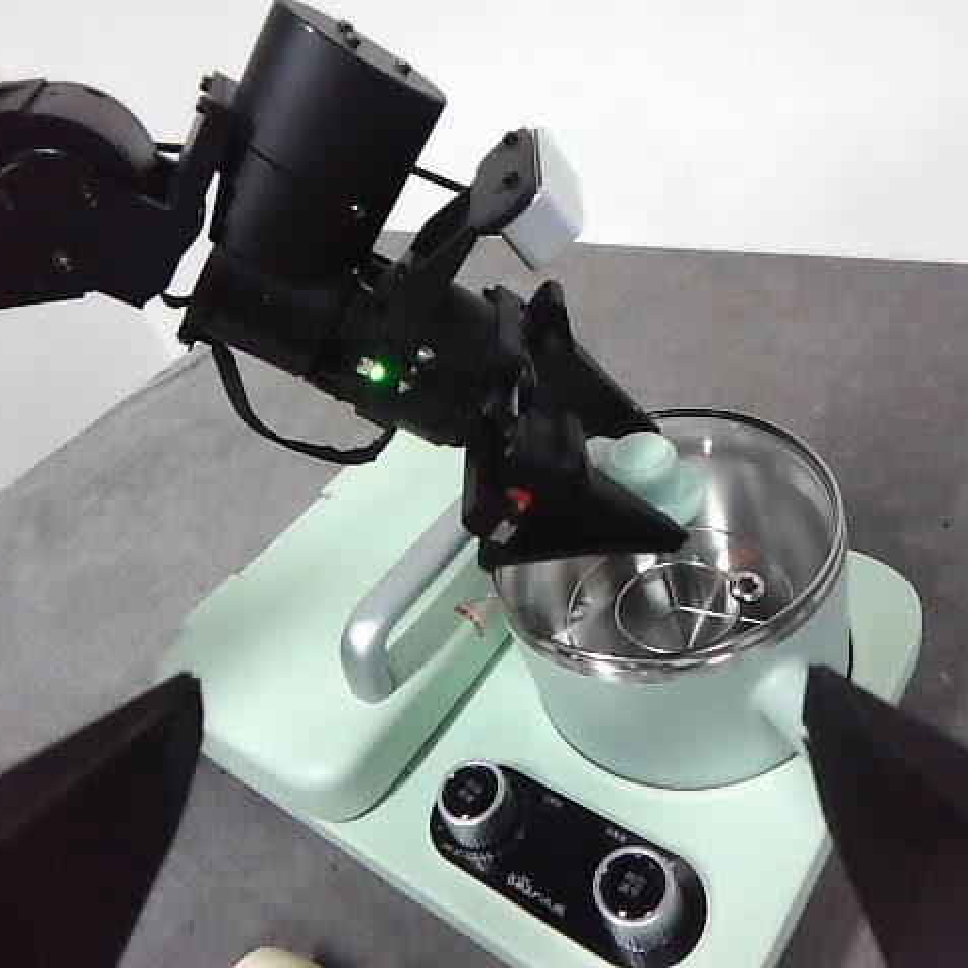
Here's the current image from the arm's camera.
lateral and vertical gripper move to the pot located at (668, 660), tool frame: Right: 0.062 m, then down: 0.116 m.
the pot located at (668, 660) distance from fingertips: 0.233 m.
